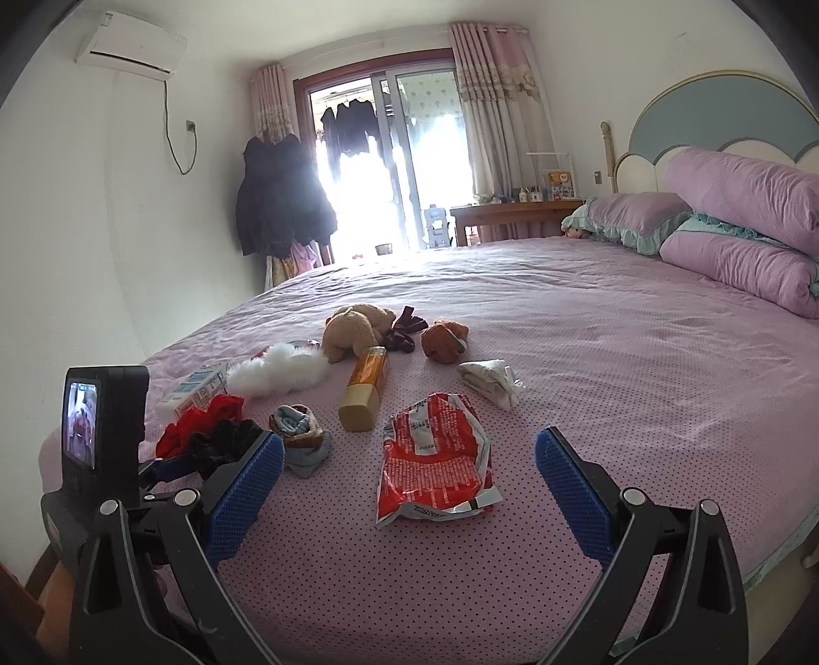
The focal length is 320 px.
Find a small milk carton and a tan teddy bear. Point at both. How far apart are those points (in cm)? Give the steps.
Small milk carton: pixel (209, 382), depth ~ 32.2 cm
Tan teddy bear: pixel (357, 326), depth ~ 39.1 cm
Difference in the image plane ~ 18.8 cm
Depth difference = 39.1 - 32.2 = 6.9 cm
Total distance = sqrt(difference in the image plane**2 + depth difference**2) = sqrt(18.8**2 + 6.9**2) = 20.0 cm
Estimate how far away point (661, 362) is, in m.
0.271
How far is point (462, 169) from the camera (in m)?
2.443
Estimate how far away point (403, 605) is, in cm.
12.7
